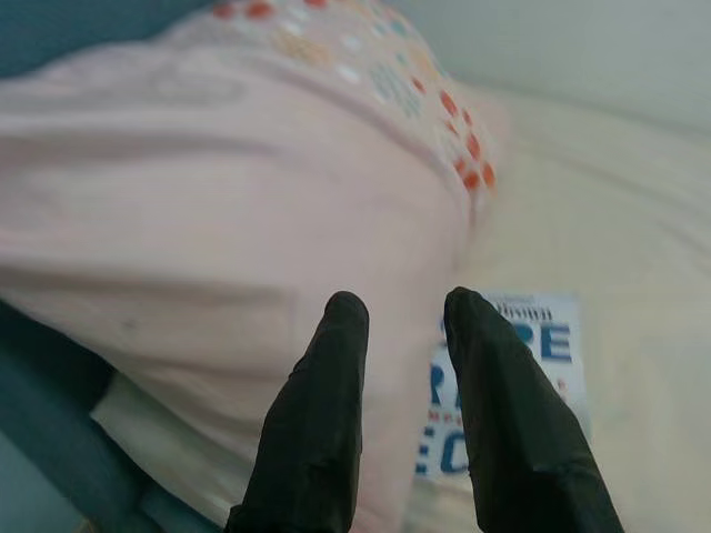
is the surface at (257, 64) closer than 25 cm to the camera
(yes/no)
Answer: no
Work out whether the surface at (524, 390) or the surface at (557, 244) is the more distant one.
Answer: the surface at (557, 244)
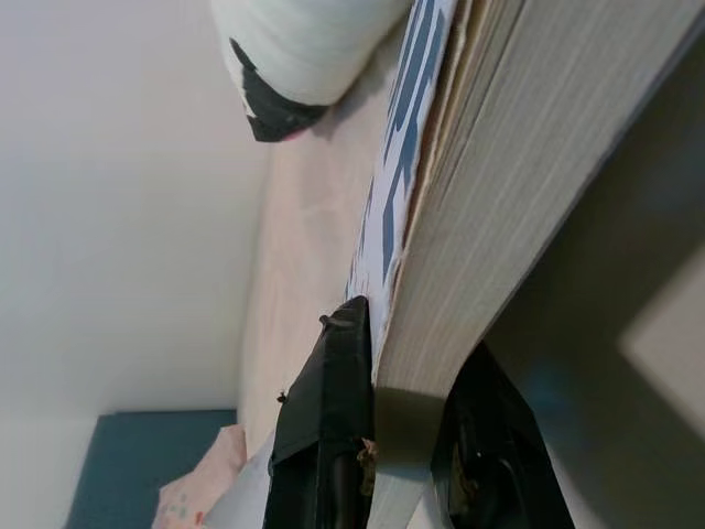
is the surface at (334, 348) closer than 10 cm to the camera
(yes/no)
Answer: yes
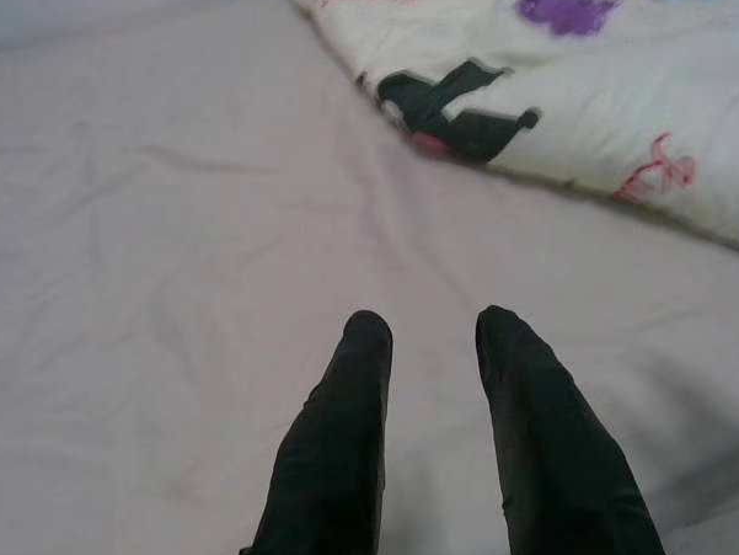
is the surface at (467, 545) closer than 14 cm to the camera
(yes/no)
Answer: no
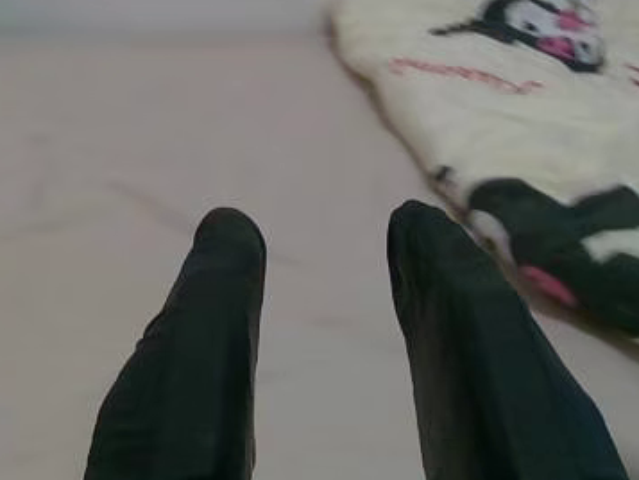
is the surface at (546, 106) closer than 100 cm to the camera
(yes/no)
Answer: yes
